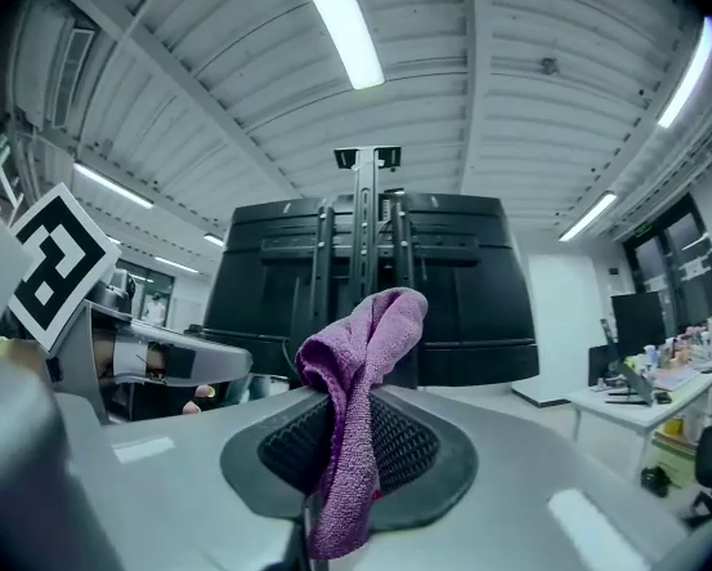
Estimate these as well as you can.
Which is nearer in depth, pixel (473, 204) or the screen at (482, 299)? the screen at (482, 299)
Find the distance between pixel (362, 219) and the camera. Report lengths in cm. about 56.5cm
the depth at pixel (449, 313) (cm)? about 54.5cm
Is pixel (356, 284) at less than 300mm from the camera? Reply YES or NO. NO
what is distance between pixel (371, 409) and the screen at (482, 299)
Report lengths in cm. about 59.1cm
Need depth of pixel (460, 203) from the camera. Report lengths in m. about 0.677m
